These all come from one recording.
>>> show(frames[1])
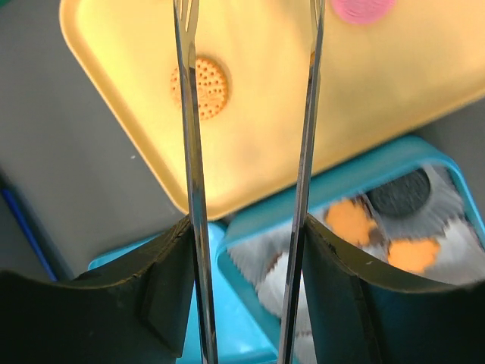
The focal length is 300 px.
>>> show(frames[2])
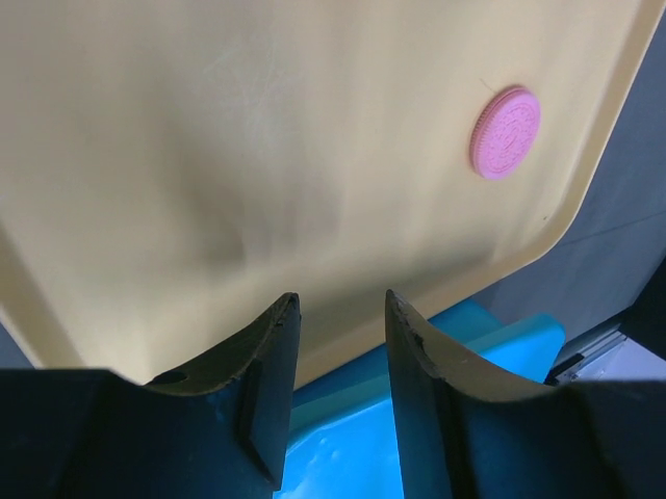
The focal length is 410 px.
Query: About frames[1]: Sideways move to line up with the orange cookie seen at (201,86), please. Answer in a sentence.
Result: The lateral move that lines the hand up with the orange cookie seen at (201,86) is 1.5 inches left.
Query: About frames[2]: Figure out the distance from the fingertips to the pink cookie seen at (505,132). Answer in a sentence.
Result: The straight-line distance between the gripper tips and the pink cookie seen at (505,132) is 4.8 inches.
